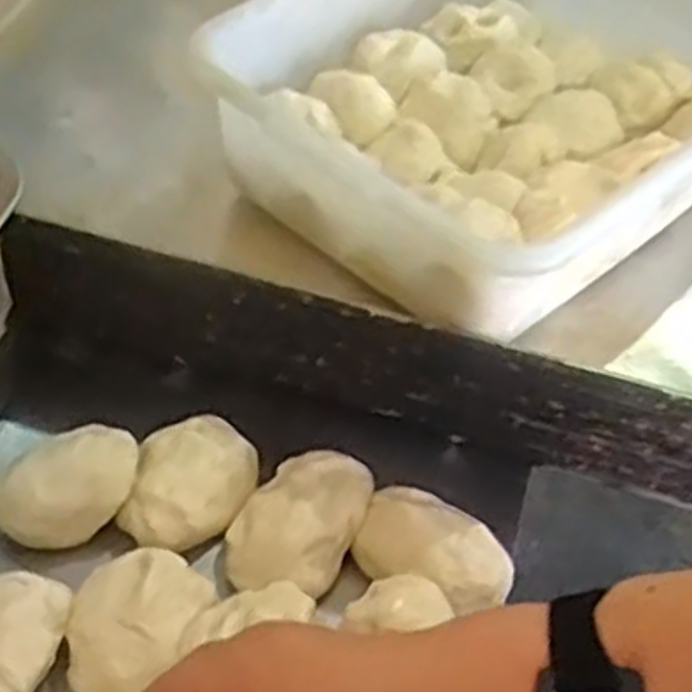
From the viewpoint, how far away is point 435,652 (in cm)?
37.5

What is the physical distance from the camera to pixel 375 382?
0.622 meters

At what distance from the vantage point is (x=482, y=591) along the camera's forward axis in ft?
1.804

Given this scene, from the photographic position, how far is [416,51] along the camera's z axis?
714 millimetres

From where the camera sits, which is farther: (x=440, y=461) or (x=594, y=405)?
(x=440, y=461)

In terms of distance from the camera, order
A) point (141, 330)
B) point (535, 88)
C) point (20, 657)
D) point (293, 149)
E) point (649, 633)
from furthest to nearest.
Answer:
point (535, 88) → point (141, 330) → point (293, 149) → point (20, 657) → point (649, 633)

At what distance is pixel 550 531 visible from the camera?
63.48 inches

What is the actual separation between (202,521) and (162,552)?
0.031 metres

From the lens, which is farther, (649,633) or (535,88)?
(535,88)

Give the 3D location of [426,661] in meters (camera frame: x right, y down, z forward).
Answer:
(0.030, 0.116, 0.374)

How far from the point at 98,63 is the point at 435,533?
0.460 m

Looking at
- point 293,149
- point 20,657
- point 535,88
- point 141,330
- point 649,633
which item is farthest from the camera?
point 535,88

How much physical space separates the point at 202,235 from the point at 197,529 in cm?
19.5

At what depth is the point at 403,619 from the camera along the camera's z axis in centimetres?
52.0

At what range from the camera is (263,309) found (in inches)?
24.04

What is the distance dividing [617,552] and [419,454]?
1.033m

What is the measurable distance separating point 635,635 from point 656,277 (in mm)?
371

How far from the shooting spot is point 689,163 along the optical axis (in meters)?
0.637

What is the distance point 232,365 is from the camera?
0.651 m

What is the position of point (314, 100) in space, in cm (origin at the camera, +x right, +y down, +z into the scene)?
(-1.9, -14.8, 67.9)

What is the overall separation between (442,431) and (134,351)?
20.4 centimetres

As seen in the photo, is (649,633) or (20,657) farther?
(20,657)

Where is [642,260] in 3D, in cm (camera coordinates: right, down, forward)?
(18.7, -5.1, 67.5)
